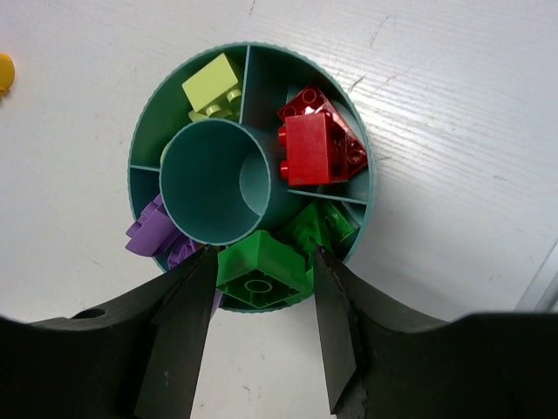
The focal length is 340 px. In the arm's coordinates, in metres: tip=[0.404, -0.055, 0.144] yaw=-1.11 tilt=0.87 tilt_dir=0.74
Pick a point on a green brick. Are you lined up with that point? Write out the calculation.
Green brick: pixel (262, 272)
Where the gripper would land if lowered straight down: (266, 252)
Error right in the image ≈ -0.004 m
Error up in the image ≈ -0.010 m
Image right, in the arm's axes = (cos(yaw), sin(yaw)) = (cos(-1.11), sin(-1.11)) = (0.445, -0.896)
Image up, in the arm's axes = (-sin(yaw), cos(yaw)) = (0.896, 0.445)
Move = error right * image right + error up * image up = -0.004 * (0.445, -0.896) + (-0.010) * (0.896, 0.445) = (-0.011, -0.001) m
New position = tip + move = (0.404, -0.055) + (-0.011, -0.001) = (0.393, -0.056) m
Distance to move = sqrt((-0.011)^2 + (-0.001)^2) = 0.011 m
Lined up (within 0.02 m)? 0.011 < 0.02, so yes
